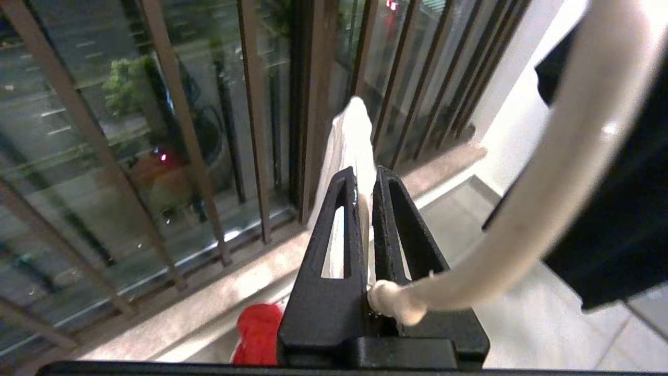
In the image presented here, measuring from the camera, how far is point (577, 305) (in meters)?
1.313

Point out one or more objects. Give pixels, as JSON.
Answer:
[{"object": "garment", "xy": [354, 129]}]

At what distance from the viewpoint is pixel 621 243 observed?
623 mm

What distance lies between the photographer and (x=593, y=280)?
69.5 centimetres

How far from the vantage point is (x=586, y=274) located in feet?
2.282
